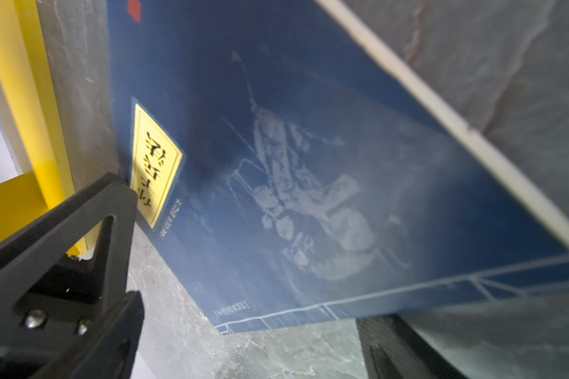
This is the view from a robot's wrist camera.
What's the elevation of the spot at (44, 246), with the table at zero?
64 mm

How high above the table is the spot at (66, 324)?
73 mm

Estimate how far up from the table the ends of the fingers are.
29 mm

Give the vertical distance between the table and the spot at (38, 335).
81 mm

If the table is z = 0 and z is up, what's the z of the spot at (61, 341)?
77 mm

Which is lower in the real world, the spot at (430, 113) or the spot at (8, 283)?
The spot at (430, 113)

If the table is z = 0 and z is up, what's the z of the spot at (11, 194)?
42 mm

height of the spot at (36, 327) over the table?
81 mm

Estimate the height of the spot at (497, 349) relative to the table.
0 mm

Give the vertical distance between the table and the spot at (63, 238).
57 mm

